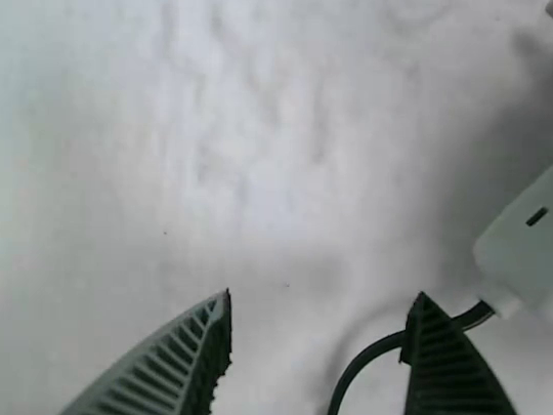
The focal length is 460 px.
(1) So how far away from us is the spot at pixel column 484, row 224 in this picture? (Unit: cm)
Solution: 15.3 cm
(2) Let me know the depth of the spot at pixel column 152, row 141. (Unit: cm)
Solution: 17.8 cm
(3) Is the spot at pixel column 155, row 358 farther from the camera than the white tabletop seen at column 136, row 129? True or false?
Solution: false
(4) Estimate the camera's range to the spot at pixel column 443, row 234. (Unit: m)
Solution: 0.155 m
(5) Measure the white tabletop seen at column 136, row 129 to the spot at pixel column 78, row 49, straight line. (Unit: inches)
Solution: 1.7 in
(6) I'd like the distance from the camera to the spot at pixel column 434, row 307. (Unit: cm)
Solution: 11.6 cm
